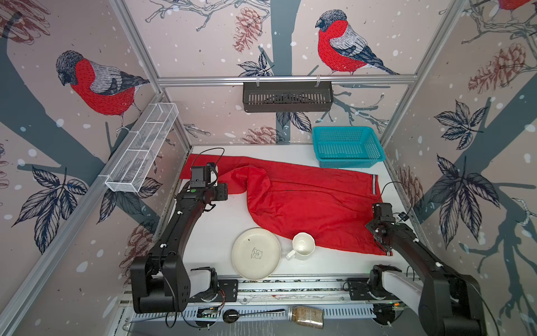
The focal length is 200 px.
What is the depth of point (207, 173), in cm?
69.0
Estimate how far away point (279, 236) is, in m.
0.867
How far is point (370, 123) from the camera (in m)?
1.183
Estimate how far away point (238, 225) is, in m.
0.912
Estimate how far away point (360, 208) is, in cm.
91.9
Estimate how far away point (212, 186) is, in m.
0.744
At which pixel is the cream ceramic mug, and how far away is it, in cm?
(304, 244), 81.7 cm
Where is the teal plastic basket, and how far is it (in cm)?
(348, 146), 124.0 cm
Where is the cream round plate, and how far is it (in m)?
(256, 254), 0.832 m
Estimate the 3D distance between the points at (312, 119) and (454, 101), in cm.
62.2
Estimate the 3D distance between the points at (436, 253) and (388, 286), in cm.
41.6
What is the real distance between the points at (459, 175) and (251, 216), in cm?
81.3
